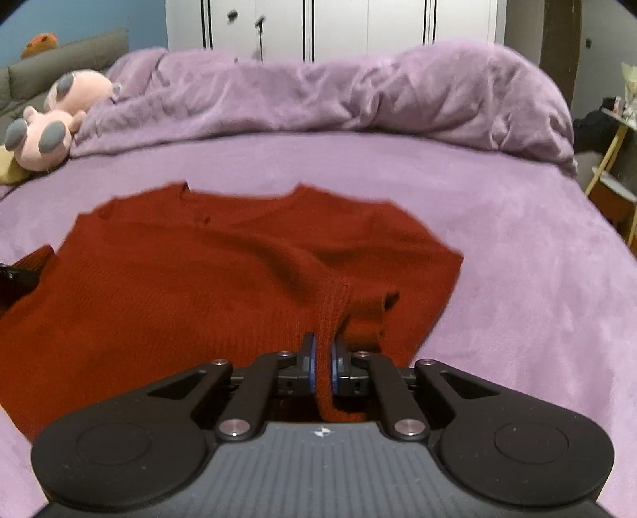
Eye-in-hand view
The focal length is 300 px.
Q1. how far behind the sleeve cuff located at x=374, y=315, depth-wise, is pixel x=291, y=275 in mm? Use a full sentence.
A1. The depth gap between the sleeve cuff located at x=374, y=315 and the farther pixel x=291, y=275 is 65 millimeters.

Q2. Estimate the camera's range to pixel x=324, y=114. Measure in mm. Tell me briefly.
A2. The camera is separated from pixel x=324, y=114 by 524 millimeters.

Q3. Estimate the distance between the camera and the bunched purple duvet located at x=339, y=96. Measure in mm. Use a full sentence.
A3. From the lens, the bunched purple duvet located at x=339, y=96 is about 515 millimeters away.

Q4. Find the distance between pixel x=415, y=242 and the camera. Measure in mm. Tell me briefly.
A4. In camera coordinates, pixel x=415, y=242 has a depth of 240 millimeters.

